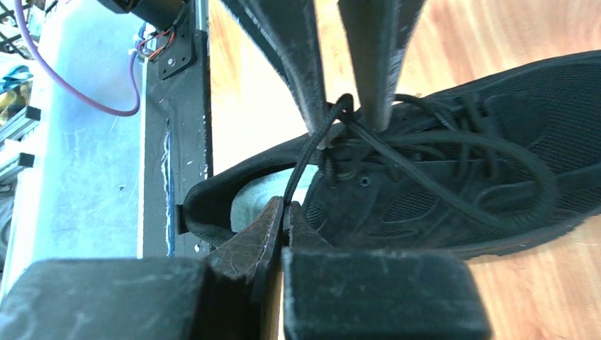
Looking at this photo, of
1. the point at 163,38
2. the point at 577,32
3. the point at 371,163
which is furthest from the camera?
the point at 163,38

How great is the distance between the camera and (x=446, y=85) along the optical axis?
9.27 inches

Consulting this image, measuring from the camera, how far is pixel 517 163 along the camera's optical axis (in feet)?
0.471

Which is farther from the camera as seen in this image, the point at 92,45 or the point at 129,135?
the point at 92,45

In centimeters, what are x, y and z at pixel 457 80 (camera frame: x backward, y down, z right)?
(-23.2, -6.8, 12.3)

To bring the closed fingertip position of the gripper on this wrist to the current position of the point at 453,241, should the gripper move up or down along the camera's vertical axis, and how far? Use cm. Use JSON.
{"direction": "down", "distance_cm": 2.4}

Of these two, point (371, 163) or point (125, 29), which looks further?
point (125, 29)

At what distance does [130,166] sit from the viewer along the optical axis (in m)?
0.441

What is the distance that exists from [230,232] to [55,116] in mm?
652

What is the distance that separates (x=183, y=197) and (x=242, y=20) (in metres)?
0.287

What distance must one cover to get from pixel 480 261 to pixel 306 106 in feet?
0.568

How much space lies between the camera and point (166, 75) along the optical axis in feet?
1.421

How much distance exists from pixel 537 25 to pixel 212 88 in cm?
32.4

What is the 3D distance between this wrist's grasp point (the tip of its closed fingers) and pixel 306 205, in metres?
0.020

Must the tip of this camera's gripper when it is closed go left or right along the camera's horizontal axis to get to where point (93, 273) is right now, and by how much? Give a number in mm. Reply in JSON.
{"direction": "left", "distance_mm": 17}

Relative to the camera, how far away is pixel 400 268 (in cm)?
3.3

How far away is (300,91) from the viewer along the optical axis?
0.336 feet

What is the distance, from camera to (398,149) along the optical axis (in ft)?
0.523

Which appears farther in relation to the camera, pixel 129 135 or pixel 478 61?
pixel 129 135

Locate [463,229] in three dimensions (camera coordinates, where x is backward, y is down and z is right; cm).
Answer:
(-16.4, 3.3, 9.0)

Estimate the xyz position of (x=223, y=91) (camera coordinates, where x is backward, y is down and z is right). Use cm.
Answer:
(-37.2, -9.5, -9.0)

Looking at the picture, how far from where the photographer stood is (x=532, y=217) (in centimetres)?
15.6

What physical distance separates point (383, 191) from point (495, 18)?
0.179m

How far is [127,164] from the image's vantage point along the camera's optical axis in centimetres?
44.6

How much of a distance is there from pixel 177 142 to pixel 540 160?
373 mm

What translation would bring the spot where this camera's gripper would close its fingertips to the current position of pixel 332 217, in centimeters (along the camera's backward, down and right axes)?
(-1.4, 0.8, 2.5)

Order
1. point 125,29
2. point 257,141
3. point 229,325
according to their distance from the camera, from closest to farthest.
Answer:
point 229,325, point 257,141, point 125,29
